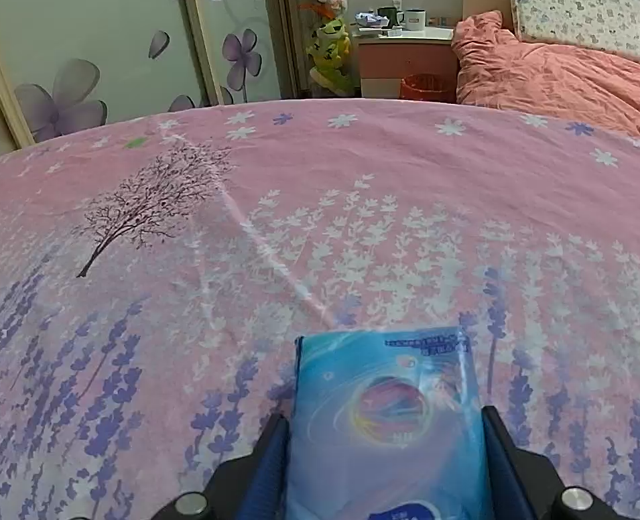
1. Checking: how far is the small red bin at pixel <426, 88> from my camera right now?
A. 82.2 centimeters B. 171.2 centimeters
B
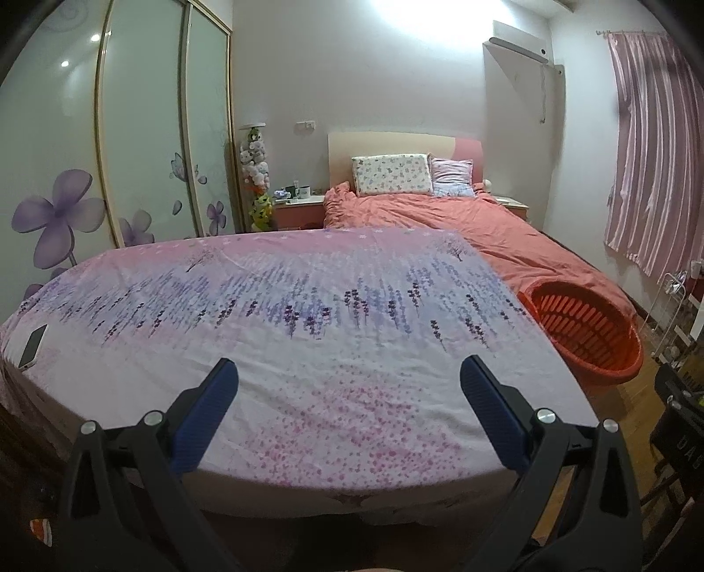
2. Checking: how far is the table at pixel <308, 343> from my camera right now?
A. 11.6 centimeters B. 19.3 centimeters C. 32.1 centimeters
C
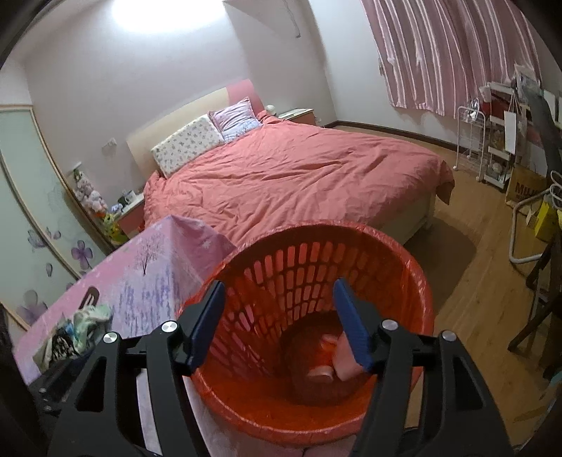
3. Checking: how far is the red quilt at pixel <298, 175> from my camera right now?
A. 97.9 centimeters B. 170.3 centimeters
A
